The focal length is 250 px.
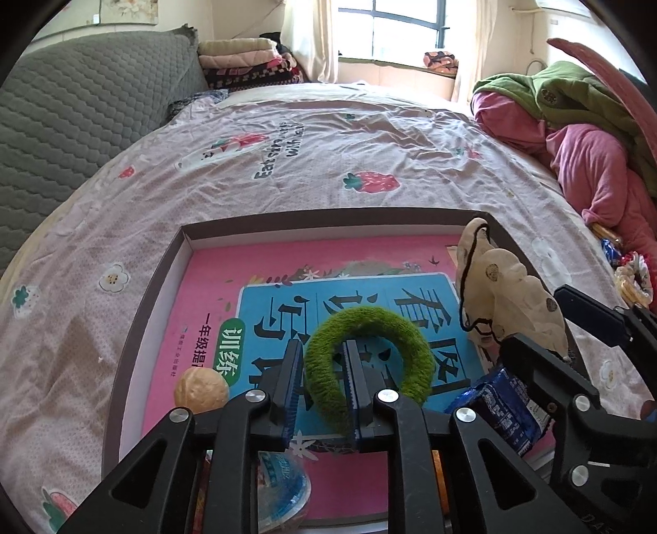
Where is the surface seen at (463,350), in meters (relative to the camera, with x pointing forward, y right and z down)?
(0.150, 0.095, 0.047)

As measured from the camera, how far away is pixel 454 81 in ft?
6.045

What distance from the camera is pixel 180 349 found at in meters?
0.155

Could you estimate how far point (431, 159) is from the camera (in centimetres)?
36.7

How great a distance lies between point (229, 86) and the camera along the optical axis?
4.005 ft

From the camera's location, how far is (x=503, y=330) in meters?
0.104

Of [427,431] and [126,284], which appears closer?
[427,431]

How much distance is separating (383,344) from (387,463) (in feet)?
0.246

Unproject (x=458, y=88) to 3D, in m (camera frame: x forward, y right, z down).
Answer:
(1.830, 1.437, -2.073)

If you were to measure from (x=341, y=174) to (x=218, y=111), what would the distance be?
60.7 centimetres

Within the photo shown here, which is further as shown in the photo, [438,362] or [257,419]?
[438,362]

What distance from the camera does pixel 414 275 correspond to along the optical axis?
19.6 cm

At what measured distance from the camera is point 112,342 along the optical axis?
151 mm

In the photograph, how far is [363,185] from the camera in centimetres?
29.8

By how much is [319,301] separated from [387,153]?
1.019 feet

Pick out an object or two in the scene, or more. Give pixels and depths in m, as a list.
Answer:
- shallow brown tray (328,216): 0.216 m
- green fuzzy scrunchie (381,328): 0.145 m
- blue-lidded cup (283,489): 0.076 m
- walnut-like ball (201,388): 0.112 m

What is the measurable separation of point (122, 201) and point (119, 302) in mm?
216

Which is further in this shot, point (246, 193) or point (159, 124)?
point (159, 124)
